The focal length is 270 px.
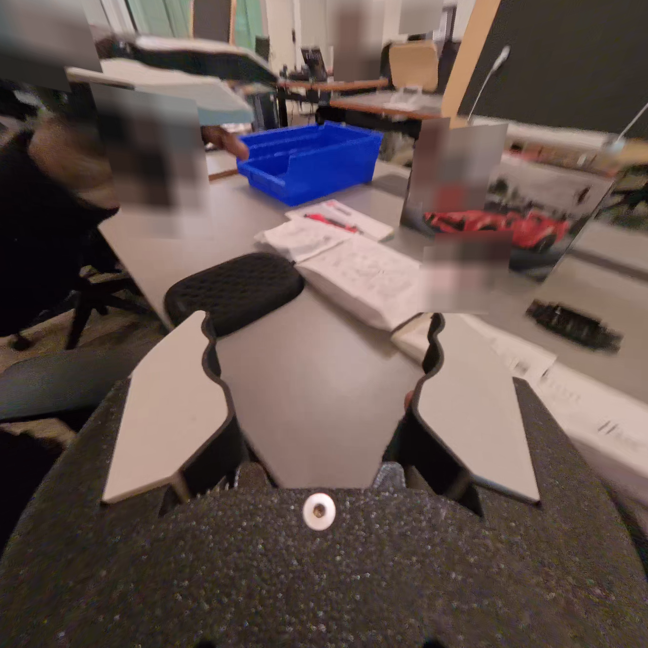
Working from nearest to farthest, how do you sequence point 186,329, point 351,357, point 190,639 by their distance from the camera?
point 190,639 < point 186,329 < point 351,357

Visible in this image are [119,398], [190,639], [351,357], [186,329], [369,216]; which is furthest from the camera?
[369,216]

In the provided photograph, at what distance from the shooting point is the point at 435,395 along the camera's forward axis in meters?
0.077

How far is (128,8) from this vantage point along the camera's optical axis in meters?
3.985

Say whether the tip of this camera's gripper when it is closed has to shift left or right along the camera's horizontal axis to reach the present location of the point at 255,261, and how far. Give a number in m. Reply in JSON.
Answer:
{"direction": "left", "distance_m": 0.103}

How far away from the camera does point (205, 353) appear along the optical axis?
93 millimetres

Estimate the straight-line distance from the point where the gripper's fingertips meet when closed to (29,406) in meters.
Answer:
0.388

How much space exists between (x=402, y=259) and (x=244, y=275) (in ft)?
0.769

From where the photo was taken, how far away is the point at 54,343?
1.207m

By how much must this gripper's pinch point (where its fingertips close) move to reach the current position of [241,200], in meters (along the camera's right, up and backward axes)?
(-0.188, 0.273, -0.478)

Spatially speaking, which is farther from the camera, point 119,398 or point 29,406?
point 29,406

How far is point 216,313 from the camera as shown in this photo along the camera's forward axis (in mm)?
332

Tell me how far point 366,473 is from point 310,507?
19.8 cm

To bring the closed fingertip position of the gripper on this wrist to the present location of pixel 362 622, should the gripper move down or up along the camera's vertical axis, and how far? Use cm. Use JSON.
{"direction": "down", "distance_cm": 5.1}

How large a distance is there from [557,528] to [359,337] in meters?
0.280

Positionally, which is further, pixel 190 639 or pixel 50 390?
pixel 50 390

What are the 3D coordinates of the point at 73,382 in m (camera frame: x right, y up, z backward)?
(-0.307, -0.072, -0.333)

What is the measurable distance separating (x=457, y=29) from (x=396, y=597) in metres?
5.305

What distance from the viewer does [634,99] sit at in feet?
1.107

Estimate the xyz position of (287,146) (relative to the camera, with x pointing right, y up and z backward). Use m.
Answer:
(-0.096, 0.466, -0.714)

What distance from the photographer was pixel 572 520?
52mm

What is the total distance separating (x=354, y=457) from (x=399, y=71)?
2.375 metres

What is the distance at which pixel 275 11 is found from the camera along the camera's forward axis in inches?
183.48

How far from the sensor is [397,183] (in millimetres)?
706

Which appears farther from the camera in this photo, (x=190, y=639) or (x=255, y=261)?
(x=255, y=261)

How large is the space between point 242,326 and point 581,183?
44.4 centimetres

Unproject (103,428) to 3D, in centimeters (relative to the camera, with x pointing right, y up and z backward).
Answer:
(-5.6, -2.7, -6.9)
